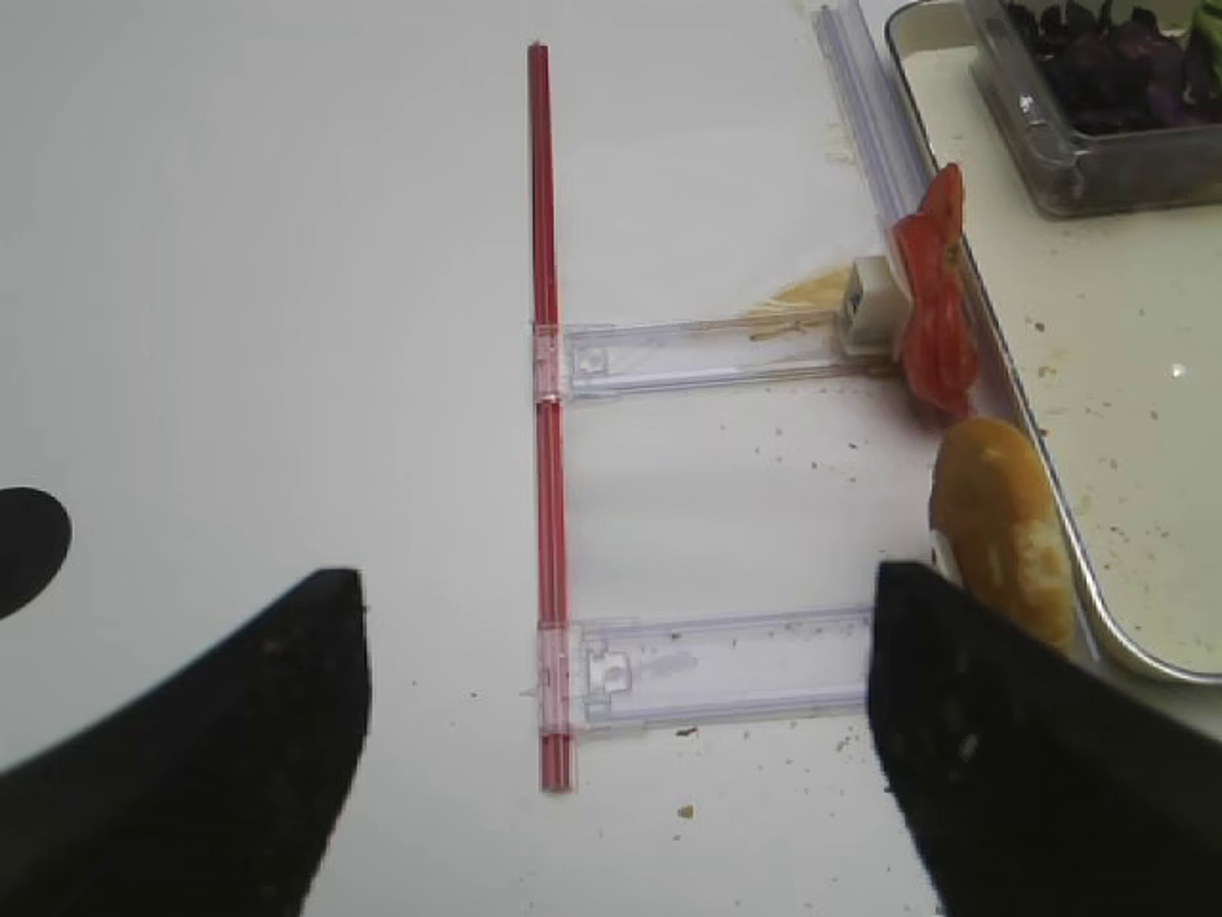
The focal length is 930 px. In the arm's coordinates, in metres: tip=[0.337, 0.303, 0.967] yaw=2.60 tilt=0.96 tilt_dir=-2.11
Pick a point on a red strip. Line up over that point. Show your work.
Red strip: at (548, 425)
Where the gripper would land: (623, 877)
Gap right in the image ≈ -0.028 m
Gap up in the image ≈ 0.170 m
Image right, in the arm's axes = (cos(yaw), sin(yaw)) = (cos(2.60), sin(2.60)) = (-0.857, 0.516)
Image up, in the arm's axes = (-sin(yaw), cos(yaw)) = (-0.516, -0.857)
Move = gap right · image right + gap up · image up = -0.028 · (-0.857, 0.516) + 0.170 · (-0.516, -0.857) = (-0.064, -0.160) m
Goal = tip + move = (0.337, 0.303) + (-0.064, -0.160) = (0.273, 0.143) m
Length of the move = √((-0.064)² + (-0.160)²) = 0.172 m
Lined up before moving (within 0.02 m)? 0.172 ≥ 0.02, so no
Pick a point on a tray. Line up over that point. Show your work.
Tray: at (1100, 316)
Where the gripper would land: (623, 877)
Gap right in the image ≈ 0.209 m
Gap up in the image ≈ 0.213 m
Image right, in the arm's axes = (cos(yaw), sin(yaw)) = (cos(2.60), sin(2.60)) = (-0.857, 0.516)
Image up, in the arm's axes = (-sin(yaw), cos(yaw)) = (-0.516, -0.857)
Move = gap right · image right + gap up · image up = 0.209 · (-0.857, 0.516) + 0.213 · (-0.516, -0.857) = (-0.289, -0.075) m
Goal = tip + move = (0.337, 0.303) + (-0.289, -0.075) = (0.048, 0.228) m
Length of the move = √((-0.289)² + (-0.075)²) = 0.299 m
Lined up before moving (within 0.02 m)? 0.299 ≥ 0.02, so no
